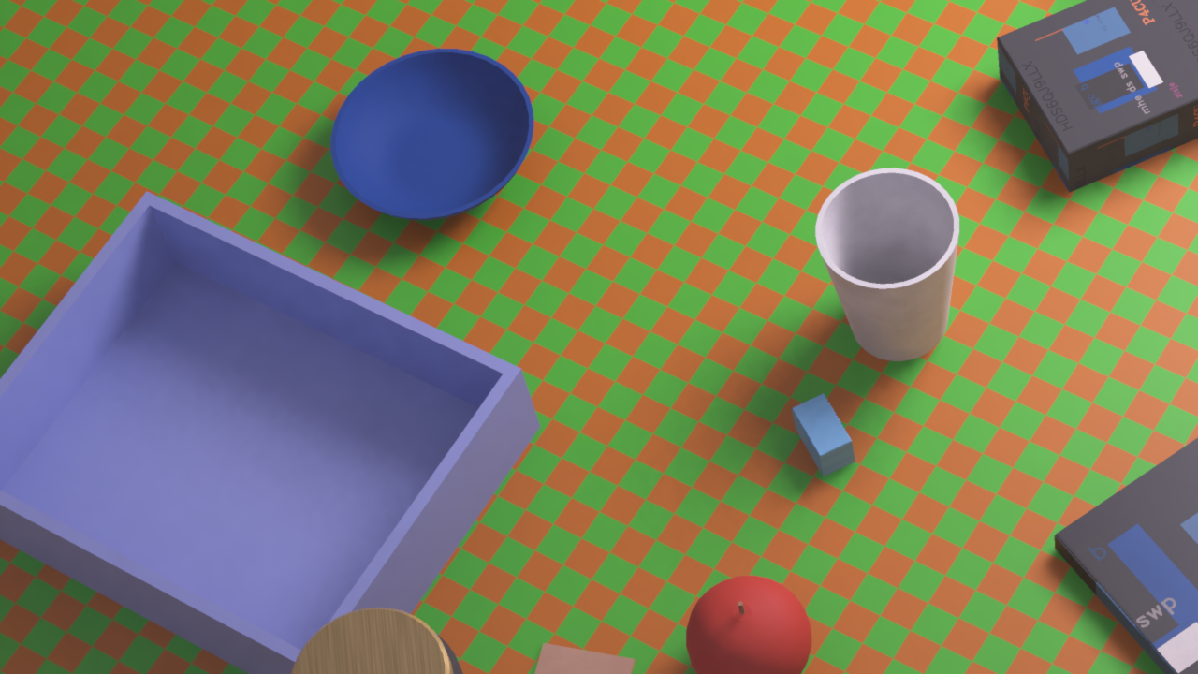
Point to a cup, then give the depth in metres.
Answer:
(891, 248), 1.791 metres

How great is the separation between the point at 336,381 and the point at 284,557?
115mm

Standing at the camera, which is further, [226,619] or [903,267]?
[903,267]

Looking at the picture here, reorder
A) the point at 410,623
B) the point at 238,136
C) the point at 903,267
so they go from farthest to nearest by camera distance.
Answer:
1. the point at 238,136
2. the point at 903,267
3. the point at 410,623

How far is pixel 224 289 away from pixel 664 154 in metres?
0.273

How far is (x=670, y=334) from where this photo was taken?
182.1 centimetres

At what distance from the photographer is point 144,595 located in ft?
5.697

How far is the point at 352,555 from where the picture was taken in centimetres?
177.2

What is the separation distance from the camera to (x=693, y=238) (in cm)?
185.3

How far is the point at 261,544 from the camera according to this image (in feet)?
5.856

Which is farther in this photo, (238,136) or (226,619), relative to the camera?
(238,136)

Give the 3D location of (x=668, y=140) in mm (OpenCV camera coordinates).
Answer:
(42, -117, 1892)

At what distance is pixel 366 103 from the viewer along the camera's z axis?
1913mm

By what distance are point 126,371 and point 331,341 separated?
12.3cm

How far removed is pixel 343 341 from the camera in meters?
1.846

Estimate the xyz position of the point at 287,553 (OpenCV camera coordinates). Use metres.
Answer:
(-0.174, 0.121, 1.779)

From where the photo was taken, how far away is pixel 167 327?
6.140 feet

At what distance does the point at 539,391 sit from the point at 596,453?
5.4cm
